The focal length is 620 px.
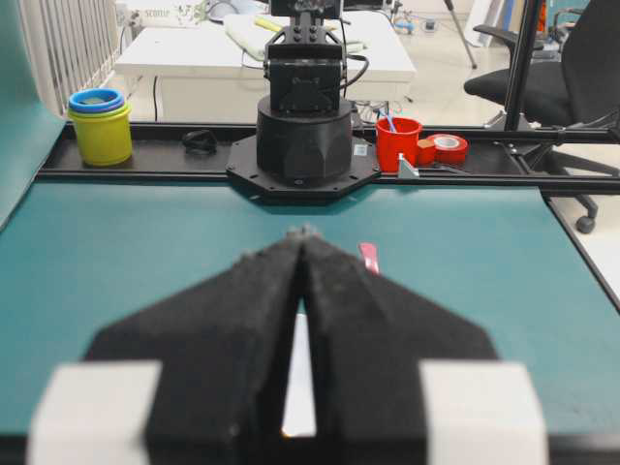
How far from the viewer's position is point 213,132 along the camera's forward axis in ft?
3.170

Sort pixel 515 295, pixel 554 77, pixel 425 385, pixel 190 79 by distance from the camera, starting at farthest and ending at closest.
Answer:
pixel 554 77 → pixel 190 79 → pixel 515 295 → pixel 425 385

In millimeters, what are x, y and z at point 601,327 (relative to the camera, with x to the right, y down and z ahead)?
(296, 98, 601)

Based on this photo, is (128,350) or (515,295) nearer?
(128,350)

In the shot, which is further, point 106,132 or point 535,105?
point 535,105

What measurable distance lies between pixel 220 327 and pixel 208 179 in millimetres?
783

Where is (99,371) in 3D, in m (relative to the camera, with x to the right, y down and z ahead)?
(-0.021, 0.015, 0.064)

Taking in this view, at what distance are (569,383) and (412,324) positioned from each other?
0.532 metres

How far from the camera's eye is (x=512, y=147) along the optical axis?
38.47 inches

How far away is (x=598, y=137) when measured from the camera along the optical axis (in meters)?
1.016

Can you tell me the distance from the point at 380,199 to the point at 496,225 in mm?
150

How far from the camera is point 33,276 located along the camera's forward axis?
0.653 m

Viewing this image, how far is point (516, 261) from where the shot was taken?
0.695 m

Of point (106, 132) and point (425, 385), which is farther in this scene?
point (106, 132)

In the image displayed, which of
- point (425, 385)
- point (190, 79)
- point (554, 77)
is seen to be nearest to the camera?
point (425, 385)

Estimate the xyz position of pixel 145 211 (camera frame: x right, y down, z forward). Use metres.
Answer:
(-0.192, -0.021, 0.774)

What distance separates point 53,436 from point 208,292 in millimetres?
28

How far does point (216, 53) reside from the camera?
1.521m

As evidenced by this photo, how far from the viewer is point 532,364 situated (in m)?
0.556

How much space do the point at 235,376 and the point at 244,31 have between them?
1.557 m

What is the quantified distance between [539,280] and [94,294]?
1.543 ft

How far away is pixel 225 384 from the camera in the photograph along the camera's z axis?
60mm

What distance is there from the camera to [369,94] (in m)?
1.453
